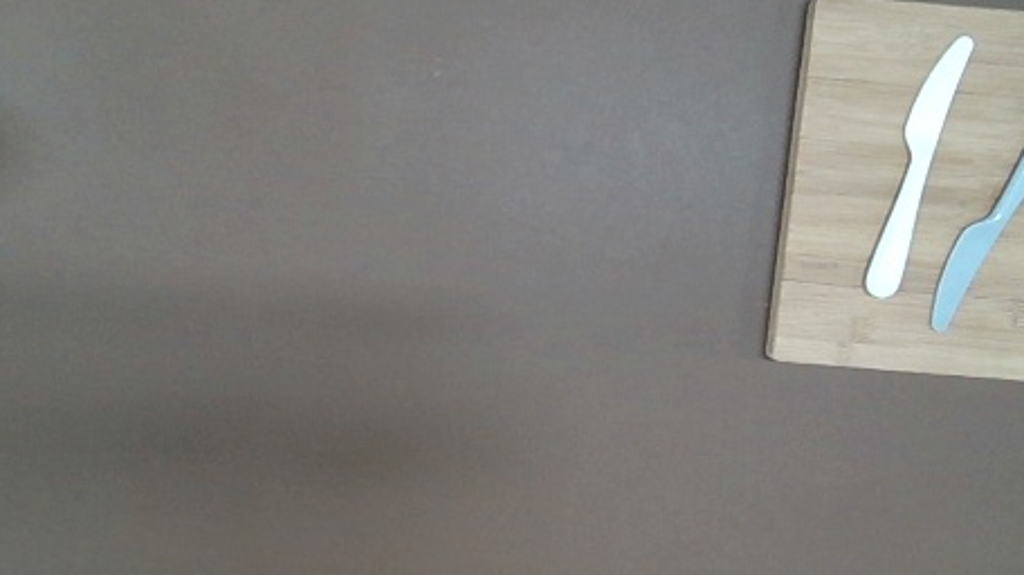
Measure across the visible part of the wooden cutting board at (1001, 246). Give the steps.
Physical size: about 23.9 cm
Edge pixels: (991, 376), (1022, 11)
Size in pixels = sqrt((1022 - 991)^2 + (376 - 11)^2) = 366 px
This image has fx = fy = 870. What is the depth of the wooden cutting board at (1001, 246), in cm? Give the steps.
Depth = focal length * physical size / size in pixels = 870 * 23.9 / 366 = 56.8 cm
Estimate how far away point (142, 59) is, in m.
0.568
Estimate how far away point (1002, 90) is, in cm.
56.0
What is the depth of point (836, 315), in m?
0.581
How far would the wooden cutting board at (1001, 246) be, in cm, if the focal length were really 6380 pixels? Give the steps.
Depth = focal length * physical size / size in pixels = 6380 * 23.9 / 366 = 416.6 cm
